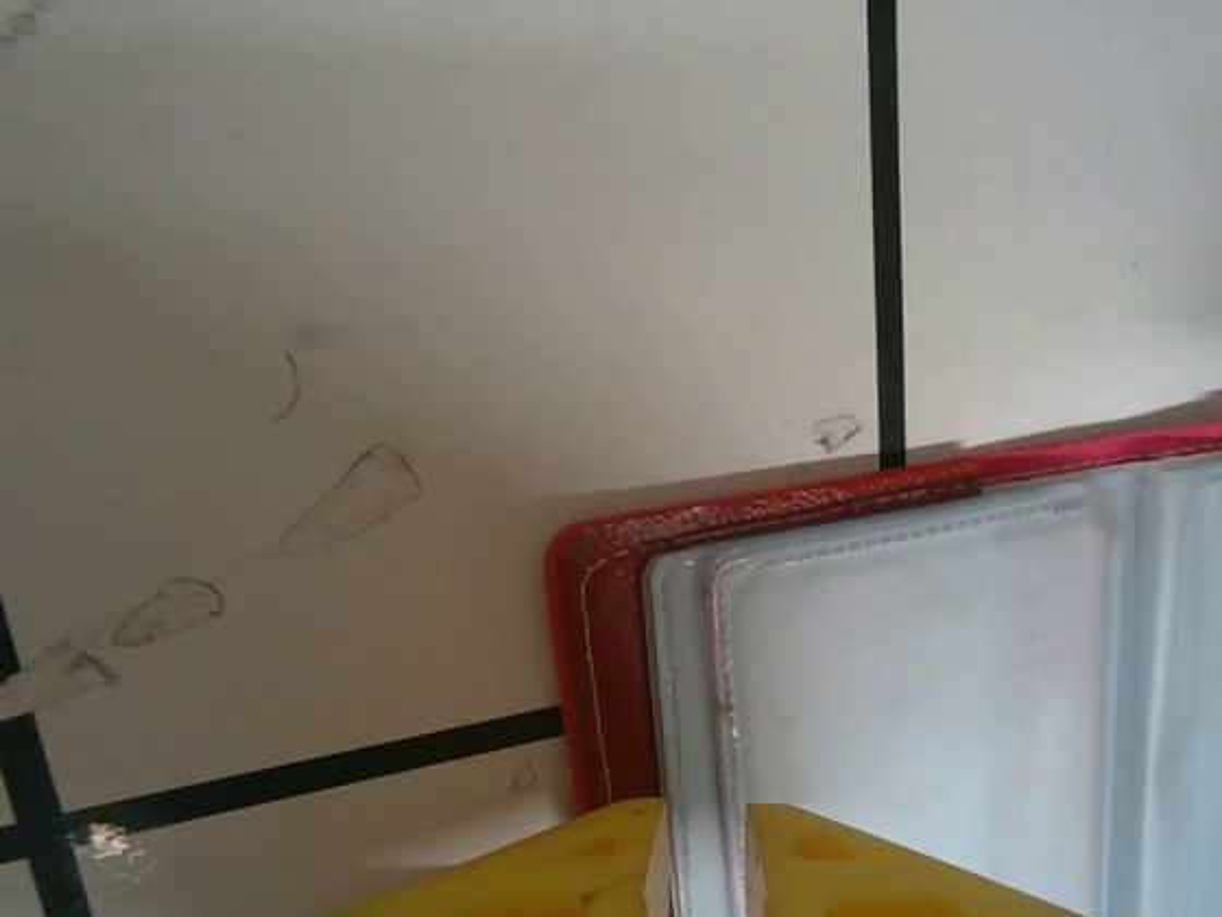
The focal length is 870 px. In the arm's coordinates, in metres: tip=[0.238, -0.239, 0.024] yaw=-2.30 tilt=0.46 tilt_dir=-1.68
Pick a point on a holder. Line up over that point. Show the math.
Holder: at (985, 656)
Going straight down, the gripper lands at: (674, 800)
Offset right in the picture ≈ 0.044 m
Offset up in the picture ≈ 0.012 m
Picture right, in the arm's axes = (cos(yaw), sin(yaw)) = (cos(-2.30), sin(-2.30)) = (-0.666, -0.746)
Picture up, in the arm's axes = (-sin(yaw), cos(yaw)) = (0.746, -0.666)
Move = offset right * picture right + offset up * picture up = 0.044 * (-0.666, -0.746) + 0.012 * (0.746, -0.666) = (-0.020, -0.041) m
Goal = tip + move = (0.238, -0.239) + (-0.020, -0.041) = (0.218, -0.280) m
Length of the move = sqrt((-0.020)^2 + (-0.041)^2) = 0.046 m
Already lined up (within 0.02 m)? 0.046 >= 0.02, so no
